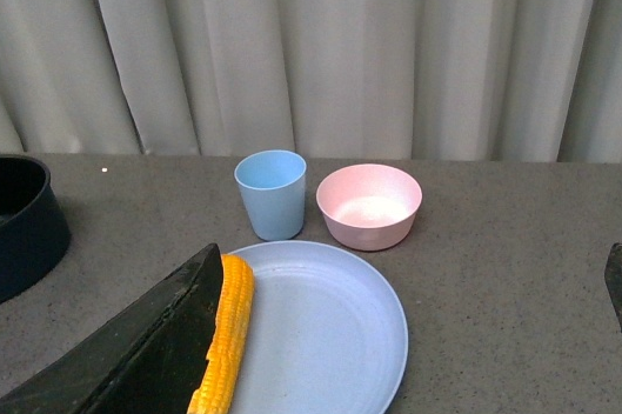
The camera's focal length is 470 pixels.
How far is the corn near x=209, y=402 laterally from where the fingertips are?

I'd say 12.0 centimeters left.

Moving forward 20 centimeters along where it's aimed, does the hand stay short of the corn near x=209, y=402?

no

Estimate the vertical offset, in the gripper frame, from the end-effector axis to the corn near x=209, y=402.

It's 25.2 centimeters down in the gripper's frame.

